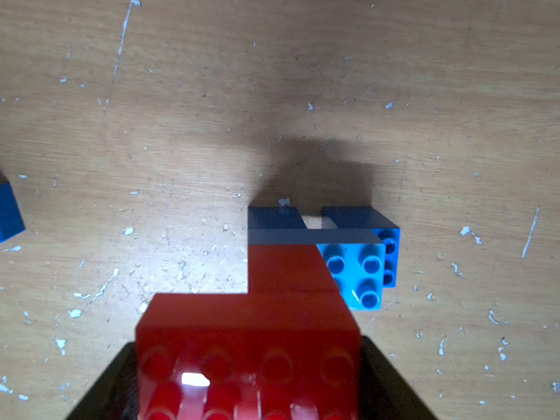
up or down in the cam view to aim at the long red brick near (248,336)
It has to go up to point at the long red brick near (248,336).

